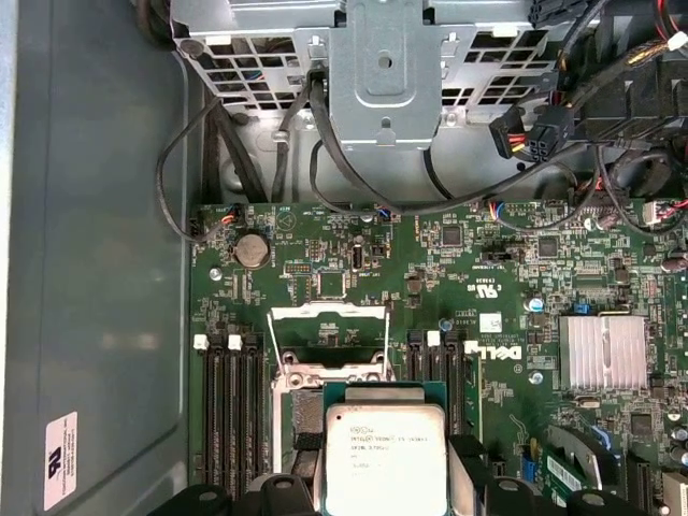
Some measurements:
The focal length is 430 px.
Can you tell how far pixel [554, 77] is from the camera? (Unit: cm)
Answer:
about 17.8 centimeters
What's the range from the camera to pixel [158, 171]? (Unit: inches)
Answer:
about 9.0 inches
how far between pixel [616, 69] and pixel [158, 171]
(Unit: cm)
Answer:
about 22.4 centimeters
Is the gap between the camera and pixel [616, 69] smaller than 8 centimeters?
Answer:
no
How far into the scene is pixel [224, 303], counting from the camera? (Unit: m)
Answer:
about 0.265 meters
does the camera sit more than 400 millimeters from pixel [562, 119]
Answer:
no
